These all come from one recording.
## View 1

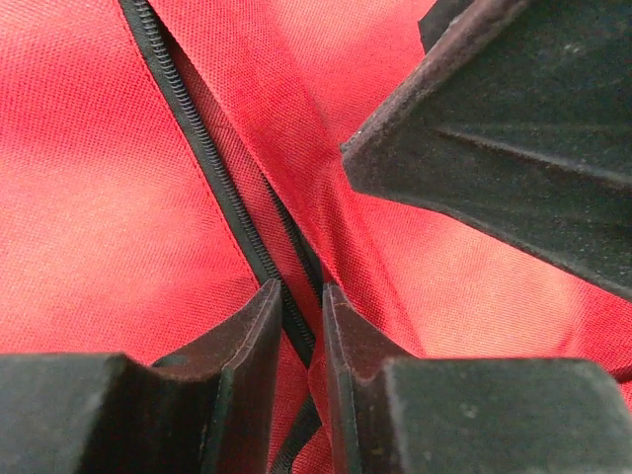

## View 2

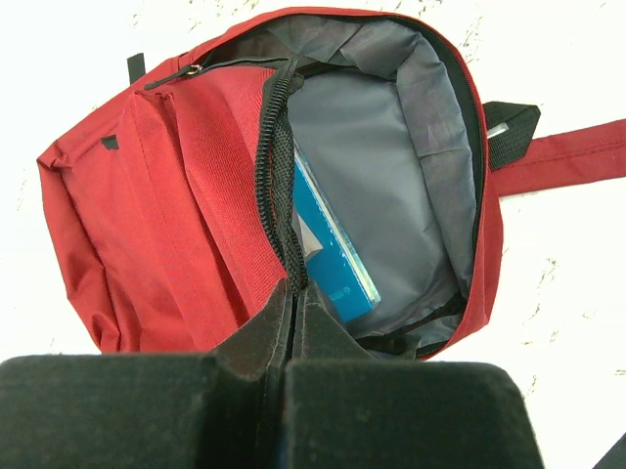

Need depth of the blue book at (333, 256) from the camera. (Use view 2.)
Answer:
32.8 cm
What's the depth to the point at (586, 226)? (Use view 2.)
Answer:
29.8 cm
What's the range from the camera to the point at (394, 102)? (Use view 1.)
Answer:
7.7 cm
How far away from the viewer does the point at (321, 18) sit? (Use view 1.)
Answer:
15.0 cm
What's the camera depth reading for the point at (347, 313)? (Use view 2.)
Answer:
32.6 cm
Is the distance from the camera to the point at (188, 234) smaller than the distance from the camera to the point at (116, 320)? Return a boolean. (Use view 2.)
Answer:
True
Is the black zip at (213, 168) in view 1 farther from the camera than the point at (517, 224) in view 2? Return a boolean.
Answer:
False
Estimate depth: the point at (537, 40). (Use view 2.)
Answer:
30.7 cm
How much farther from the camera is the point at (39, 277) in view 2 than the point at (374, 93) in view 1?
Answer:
34.8 cm
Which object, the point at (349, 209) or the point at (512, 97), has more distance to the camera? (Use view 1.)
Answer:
The point at (349, 209)
